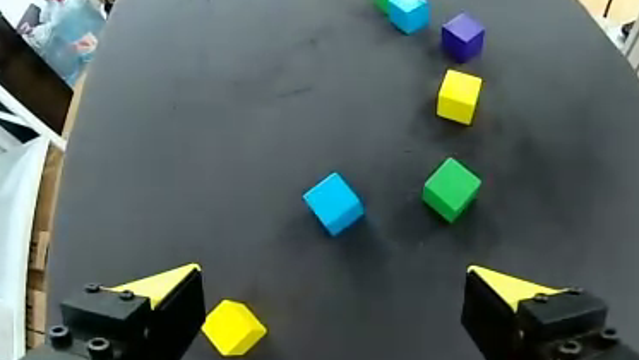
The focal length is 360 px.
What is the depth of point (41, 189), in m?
1.372
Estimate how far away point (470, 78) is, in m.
0.284
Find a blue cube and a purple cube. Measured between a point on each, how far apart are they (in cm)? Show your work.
Blue cube: pixel (328, 199), depth ~ 25.6 cm
Purple cube: pixel (461, 36), depth ~ 30.8 cm
Gap in the image plane ~ 18.4 cm
Depth gap = 30.8 - 25.6 = 5.2 cm
Total distance = sqrt(gap in the image plane**2 + depth gap**2) = sqrt(18.4**2 + 5.2**2) = 19.1 cm
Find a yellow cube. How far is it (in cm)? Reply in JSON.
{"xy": [458, 96], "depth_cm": 27.8}
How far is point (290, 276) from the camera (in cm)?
26.2
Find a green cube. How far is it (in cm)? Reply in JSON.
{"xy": [449, 187], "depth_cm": 24.3}
